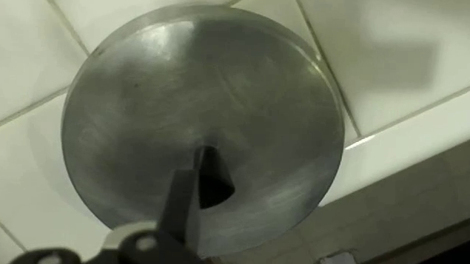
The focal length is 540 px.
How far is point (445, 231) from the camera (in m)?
1.65
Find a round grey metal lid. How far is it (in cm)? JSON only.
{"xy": [200, 78], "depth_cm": 26.9}
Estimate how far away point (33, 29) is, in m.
0.28
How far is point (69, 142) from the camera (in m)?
0.29
